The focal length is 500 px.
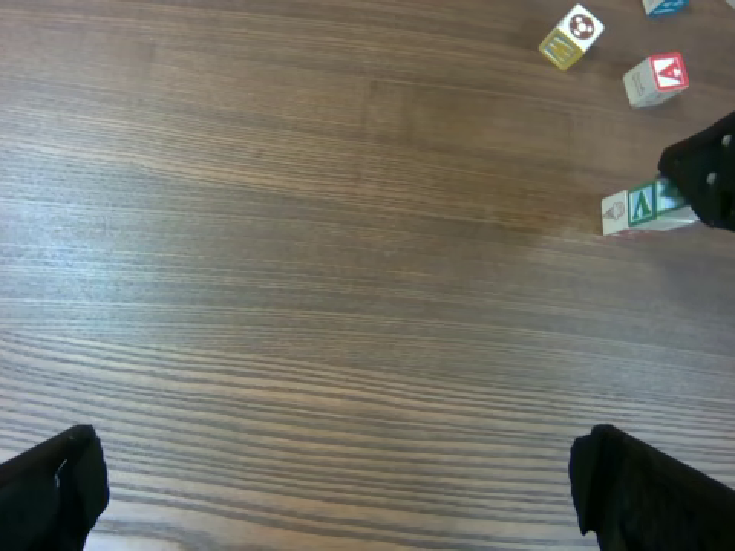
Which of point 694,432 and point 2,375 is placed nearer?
point 2,375

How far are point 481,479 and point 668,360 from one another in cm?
18.1

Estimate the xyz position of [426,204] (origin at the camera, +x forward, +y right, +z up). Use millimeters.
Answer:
(385, 45, 55)

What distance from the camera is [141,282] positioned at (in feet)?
1.117

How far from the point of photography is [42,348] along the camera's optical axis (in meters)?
0.324

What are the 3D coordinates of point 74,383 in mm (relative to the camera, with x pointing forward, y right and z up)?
(324, -197, -73)

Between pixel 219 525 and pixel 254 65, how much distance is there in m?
0.333

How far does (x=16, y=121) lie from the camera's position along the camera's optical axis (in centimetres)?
33.9

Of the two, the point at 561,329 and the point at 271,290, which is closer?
the point at 271,290

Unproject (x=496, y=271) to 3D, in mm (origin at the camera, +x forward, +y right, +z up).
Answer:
(388, 99, 3)

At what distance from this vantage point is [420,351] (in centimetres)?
36.9

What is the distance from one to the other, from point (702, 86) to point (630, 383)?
10.59 inches

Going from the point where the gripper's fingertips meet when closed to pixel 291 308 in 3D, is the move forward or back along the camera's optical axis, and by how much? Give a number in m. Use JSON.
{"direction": "forward", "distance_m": 0.262}

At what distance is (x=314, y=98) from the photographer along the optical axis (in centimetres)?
38.0

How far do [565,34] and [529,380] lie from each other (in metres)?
0.270

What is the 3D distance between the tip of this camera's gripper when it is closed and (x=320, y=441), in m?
0.268

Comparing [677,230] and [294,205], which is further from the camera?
[677,230]

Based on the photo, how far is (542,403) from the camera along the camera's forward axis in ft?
1.249

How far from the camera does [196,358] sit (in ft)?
1.117

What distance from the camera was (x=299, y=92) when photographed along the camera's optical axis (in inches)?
14.91

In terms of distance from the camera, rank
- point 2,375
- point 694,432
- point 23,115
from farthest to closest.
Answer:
point 694,432 → point 23,115 → point 2,375

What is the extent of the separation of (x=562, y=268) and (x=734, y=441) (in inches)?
7.73

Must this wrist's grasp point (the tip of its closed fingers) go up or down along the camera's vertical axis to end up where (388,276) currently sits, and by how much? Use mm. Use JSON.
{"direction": "up", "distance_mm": 33}

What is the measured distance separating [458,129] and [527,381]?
0.667ft

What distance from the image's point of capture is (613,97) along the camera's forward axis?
42.6cm

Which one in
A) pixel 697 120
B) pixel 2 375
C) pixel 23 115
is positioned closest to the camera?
pixel 2 375

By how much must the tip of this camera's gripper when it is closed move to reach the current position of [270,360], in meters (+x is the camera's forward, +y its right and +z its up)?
(0.254, -0.064, -0.026)
